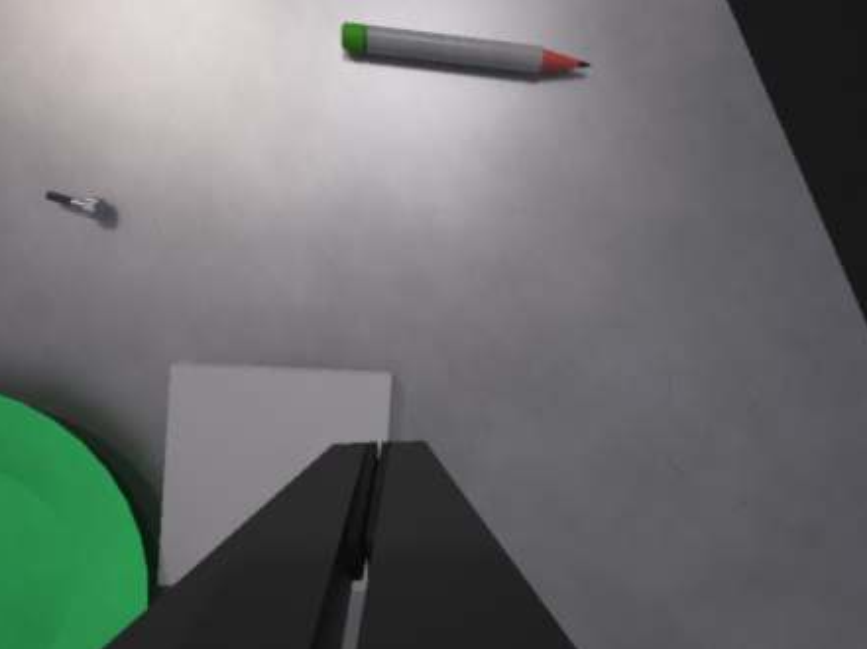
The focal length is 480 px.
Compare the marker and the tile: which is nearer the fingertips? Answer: The tile
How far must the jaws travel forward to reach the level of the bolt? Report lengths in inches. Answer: 5.0 inches
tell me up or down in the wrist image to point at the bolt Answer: Up
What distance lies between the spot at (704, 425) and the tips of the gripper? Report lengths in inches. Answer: 7.8 inches
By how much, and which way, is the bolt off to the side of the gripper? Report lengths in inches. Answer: 5.3 inches to the left
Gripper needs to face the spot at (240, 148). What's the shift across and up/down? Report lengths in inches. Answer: 2.9 inches to the left, then 2.6 inches up
